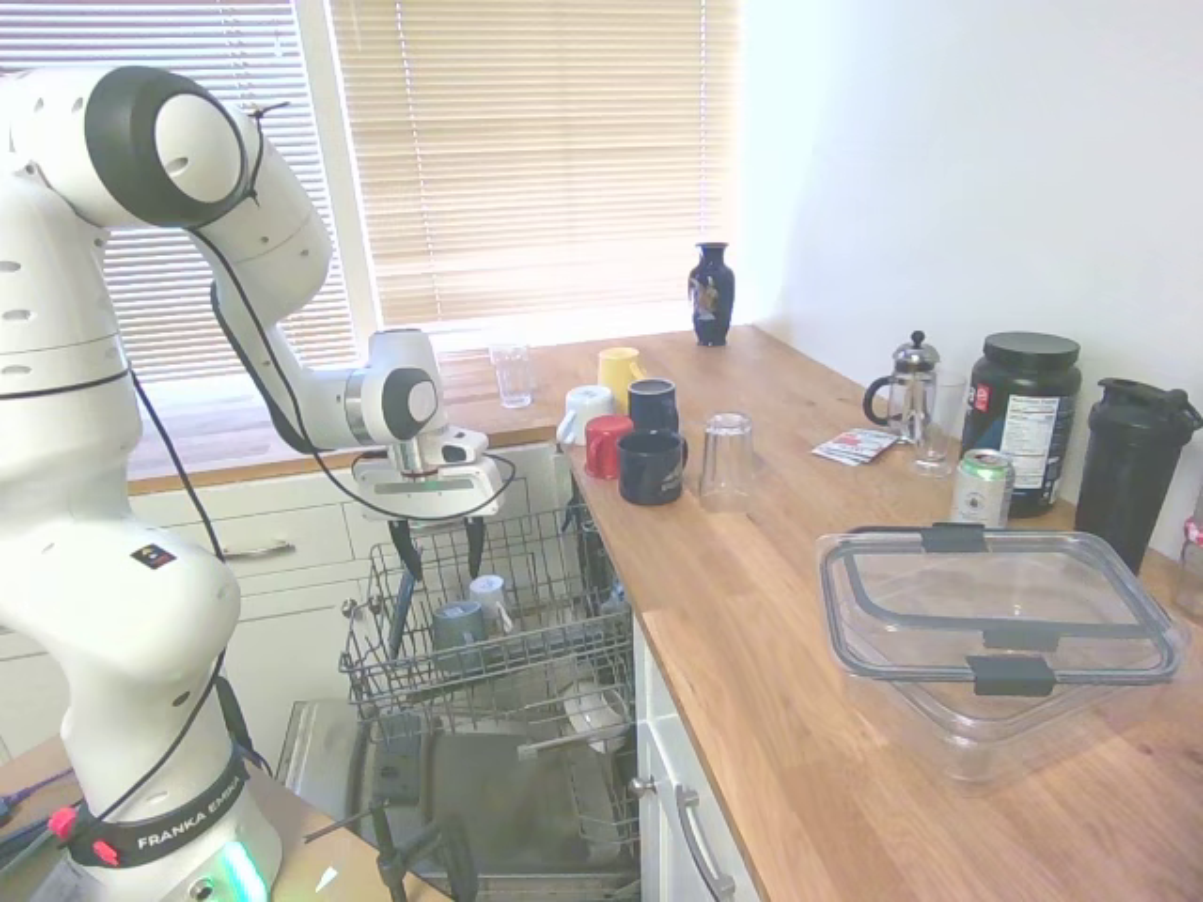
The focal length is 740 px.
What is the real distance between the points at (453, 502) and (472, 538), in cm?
5.8
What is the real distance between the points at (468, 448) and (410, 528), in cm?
17.0
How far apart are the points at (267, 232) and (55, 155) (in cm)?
17.2
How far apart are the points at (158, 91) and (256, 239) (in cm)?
16.9
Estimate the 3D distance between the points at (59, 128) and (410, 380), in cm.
42.2
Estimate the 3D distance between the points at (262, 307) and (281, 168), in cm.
13.1
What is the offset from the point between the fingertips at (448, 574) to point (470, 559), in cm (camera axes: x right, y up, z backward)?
3.7, 2.5, 2.7
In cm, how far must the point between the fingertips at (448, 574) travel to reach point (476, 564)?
5.4
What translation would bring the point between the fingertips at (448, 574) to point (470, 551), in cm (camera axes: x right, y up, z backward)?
3.7, 3.6, 3.0
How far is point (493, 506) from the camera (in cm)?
97.8
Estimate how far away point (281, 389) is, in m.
0.834
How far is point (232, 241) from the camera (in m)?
0.636
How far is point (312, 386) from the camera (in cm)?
85.9
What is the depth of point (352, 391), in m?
0.841
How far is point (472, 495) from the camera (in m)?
0.978
